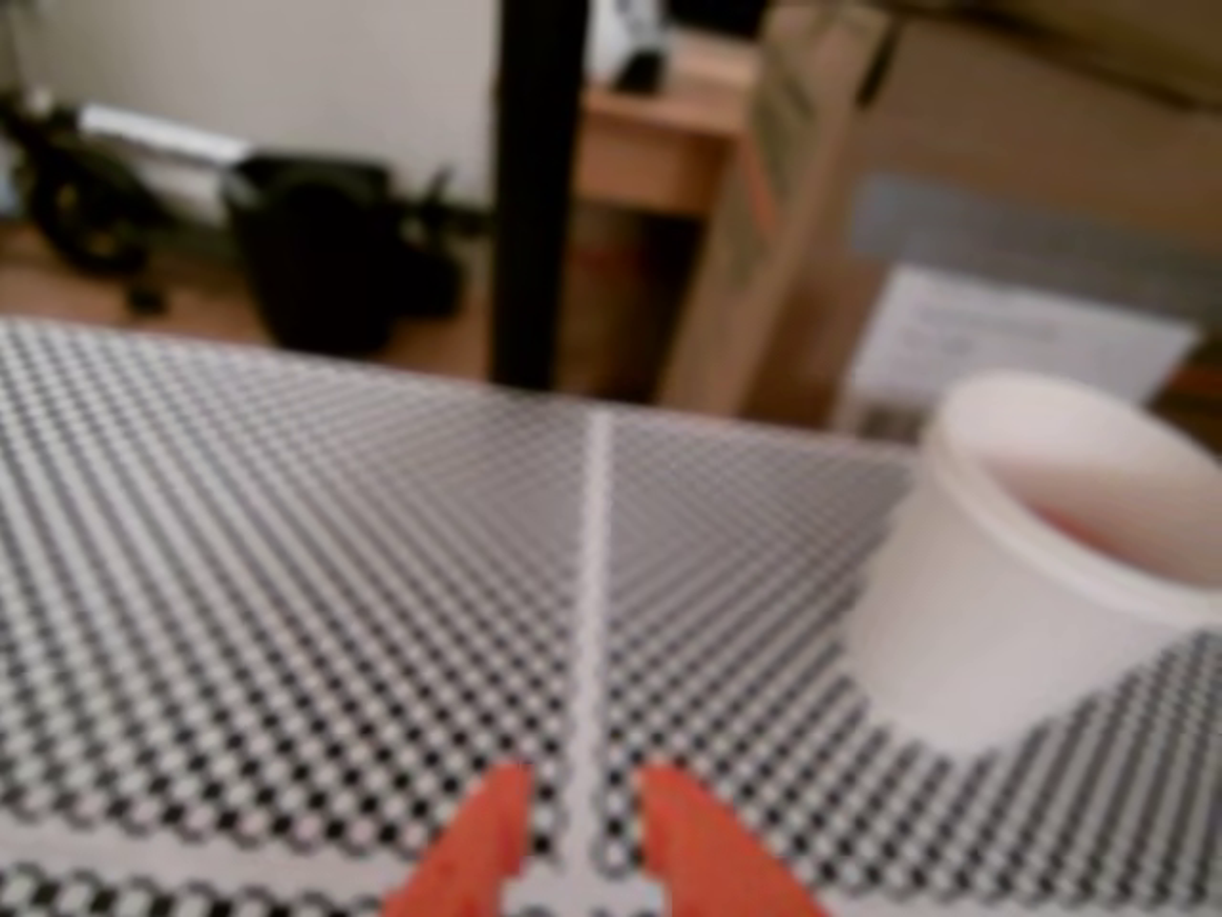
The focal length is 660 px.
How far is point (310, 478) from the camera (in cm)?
26.0
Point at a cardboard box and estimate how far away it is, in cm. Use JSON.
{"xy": [940, 106], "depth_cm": 36.9}
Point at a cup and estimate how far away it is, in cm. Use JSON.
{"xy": [1051, 554], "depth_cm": 15.8}
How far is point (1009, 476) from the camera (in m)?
0.217
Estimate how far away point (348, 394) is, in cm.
30.1
